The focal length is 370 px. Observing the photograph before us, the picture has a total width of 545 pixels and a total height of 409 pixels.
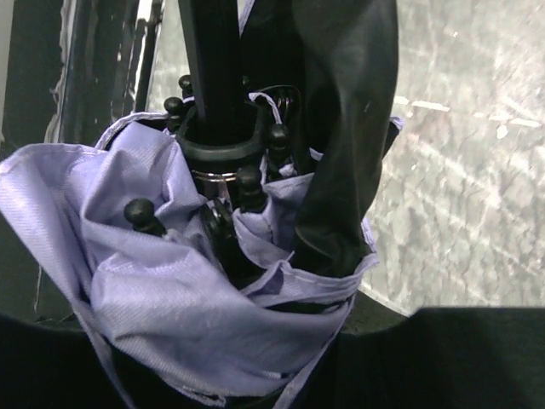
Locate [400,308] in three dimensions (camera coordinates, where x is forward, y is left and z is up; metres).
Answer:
(0.273, -0.094, -0.077)

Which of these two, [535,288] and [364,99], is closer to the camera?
[364,99]

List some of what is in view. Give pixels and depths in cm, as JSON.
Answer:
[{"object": "umbrella", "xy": [177, 290], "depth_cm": 5.8}]

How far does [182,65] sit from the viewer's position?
280 millimetres

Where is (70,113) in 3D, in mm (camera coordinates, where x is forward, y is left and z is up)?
(294, 164, 74)

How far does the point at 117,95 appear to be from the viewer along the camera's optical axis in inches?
11.37

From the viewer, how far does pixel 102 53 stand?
28.7 cm

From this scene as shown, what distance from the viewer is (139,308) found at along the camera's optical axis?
5.6 cm

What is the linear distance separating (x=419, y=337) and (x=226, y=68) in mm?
59

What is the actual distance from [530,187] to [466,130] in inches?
2.26

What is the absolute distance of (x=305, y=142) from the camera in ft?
0.256

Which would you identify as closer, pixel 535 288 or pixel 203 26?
pixel 203 26

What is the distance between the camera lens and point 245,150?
0.237ft

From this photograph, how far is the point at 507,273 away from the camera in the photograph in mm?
259

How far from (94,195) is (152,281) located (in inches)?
0.71

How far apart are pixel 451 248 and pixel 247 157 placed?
235mm

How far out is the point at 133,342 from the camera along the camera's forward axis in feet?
0.187

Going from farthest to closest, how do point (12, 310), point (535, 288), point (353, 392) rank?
point (12, 310) > point (535, 288) > point (353, 392)
